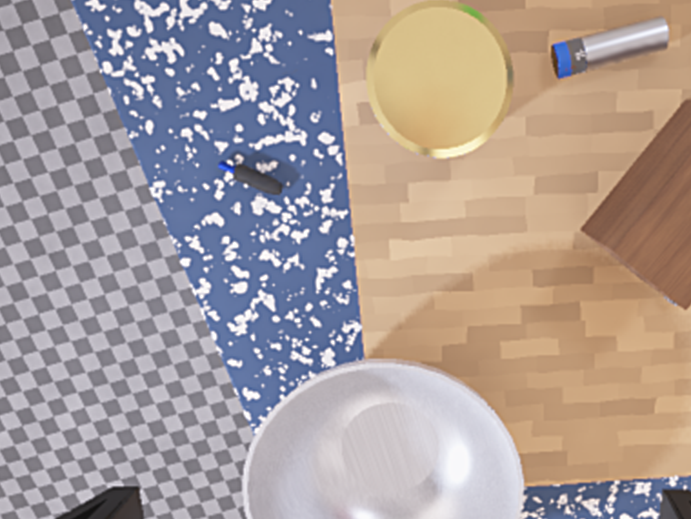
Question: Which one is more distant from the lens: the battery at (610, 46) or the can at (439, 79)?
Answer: It's the battery.

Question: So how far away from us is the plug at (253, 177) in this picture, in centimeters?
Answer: 47.3 cm, roughly.

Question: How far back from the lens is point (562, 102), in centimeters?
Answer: Point (562, 102) sits about 45.0 cm away.

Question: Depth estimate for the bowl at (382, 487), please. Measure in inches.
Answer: Estimated at 20.0 in.

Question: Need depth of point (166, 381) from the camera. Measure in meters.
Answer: The camera is 1.256 m from point (166, 381).

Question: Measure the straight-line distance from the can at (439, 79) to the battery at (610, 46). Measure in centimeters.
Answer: About 14.1 cm, straight-line.

